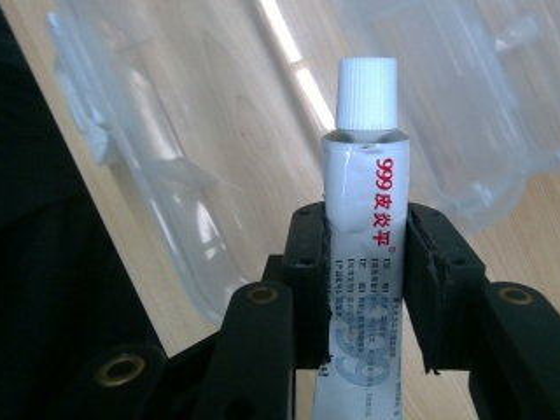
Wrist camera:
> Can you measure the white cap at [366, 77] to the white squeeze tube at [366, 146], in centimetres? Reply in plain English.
The estimated distance from the white squeeze tube at [366, 146] to the white cap at [366, 77] is 1.7cm.
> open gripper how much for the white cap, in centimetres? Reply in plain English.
The white cap is approximately 1.4cm in width.
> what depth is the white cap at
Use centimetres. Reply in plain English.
The image puts the white cap at a depth of 9.1cm.
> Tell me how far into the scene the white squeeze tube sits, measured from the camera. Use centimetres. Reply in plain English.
In this image, the depth of the white squeeze tube is roughly 9.0cm.
